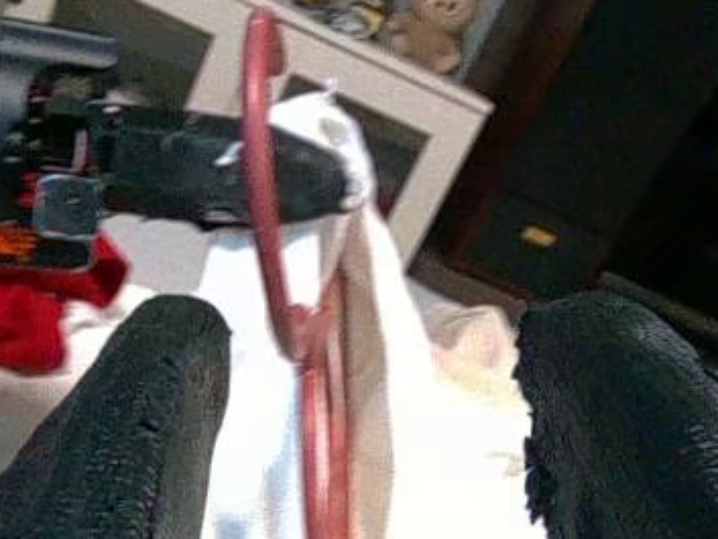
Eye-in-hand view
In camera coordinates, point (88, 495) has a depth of 62 mm.
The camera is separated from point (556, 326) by 95 mm.
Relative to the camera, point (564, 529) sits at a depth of 87 mm.
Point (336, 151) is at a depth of 241 mm.
